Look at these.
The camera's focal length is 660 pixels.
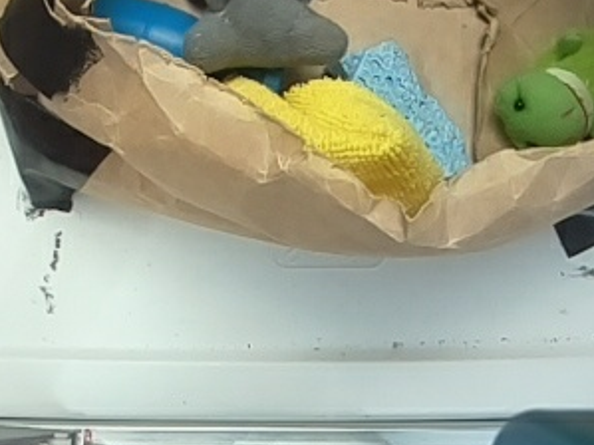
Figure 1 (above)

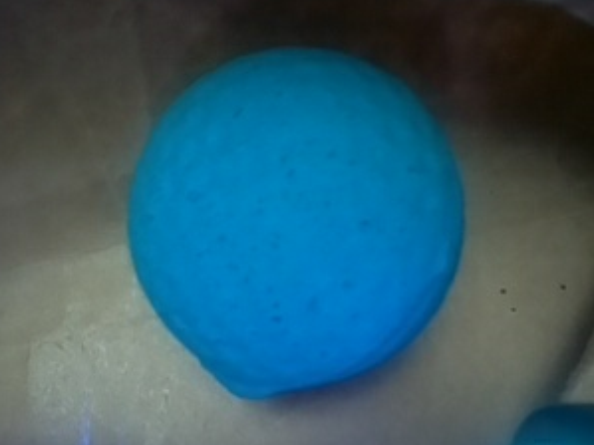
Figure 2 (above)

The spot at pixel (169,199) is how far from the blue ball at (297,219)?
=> 14 mm
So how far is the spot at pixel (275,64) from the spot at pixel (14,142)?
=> 40 mm
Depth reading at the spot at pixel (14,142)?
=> 88 mm
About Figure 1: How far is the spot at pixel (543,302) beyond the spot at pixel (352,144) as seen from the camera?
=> 79 mm
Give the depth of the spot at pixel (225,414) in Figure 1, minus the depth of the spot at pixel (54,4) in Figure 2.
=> 196 mm
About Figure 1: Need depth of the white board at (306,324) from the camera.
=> 280 mm
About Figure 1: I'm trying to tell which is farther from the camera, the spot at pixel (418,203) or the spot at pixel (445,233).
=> the spot at pixel (418,203)
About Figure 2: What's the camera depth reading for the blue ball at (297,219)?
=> 66 mm
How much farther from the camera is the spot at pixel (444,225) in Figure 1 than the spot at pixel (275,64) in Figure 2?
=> 93 mm
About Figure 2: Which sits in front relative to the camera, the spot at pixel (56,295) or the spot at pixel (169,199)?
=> the spot at pixel (169,199)
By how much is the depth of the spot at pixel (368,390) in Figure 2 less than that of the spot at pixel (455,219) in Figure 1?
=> 72 mm
